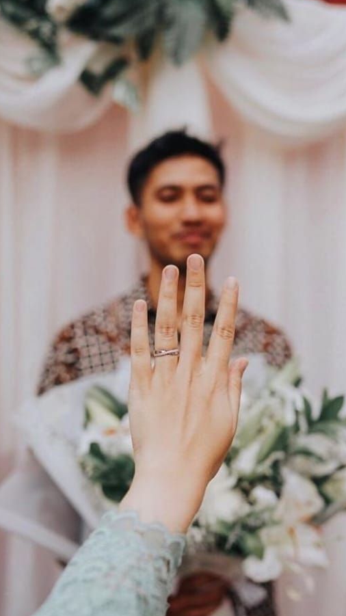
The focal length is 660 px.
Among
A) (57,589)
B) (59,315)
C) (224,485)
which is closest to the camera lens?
(57,589)

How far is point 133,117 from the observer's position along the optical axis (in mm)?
1669

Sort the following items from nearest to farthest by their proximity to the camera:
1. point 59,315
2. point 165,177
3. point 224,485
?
point 224,485 → point 165,177 → point 59,315

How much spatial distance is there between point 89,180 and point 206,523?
107 cm

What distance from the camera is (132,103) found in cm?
155

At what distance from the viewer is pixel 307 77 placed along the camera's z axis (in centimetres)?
166

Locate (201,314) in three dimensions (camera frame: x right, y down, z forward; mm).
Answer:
(26, 6, 608)

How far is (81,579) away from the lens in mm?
486

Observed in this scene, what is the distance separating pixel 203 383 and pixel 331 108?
49.1 inches

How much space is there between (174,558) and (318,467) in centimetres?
62

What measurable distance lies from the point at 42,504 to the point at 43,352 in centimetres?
55

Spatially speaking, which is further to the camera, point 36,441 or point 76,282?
point 76,282

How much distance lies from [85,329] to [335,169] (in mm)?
873

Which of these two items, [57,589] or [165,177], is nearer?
[57,589]

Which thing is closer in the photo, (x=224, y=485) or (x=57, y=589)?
(x=57, y=589)

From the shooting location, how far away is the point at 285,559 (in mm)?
1051

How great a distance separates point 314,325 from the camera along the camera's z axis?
181 centimetres

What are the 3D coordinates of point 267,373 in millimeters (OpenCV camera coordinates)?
(181, 127, 1259)

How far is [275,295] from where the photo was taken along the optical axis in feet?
5.80

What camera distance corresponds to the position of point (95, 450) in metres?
1.04

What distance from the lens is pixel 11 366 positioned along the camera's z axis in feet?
5.55

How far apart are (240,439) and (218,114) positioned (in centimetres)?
105

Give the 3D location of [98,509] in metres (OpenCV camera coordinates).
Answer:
(-0.13, 0.34, 1.10)
